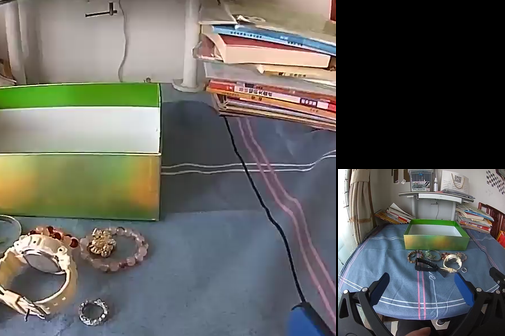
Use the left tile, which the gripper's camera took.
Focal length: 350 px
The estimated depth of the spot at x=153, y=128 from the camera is 480 mm.
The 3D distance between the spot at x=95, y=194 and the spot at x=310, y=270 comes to 209 mm.
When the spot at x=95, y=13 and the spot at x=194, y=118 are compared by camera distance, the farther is the spot at x=95, y=13.
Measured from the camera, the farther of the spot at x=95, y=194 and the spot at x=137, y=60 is the spot at x=137, y=60.
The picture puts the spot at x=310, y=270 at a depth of 286 mm.
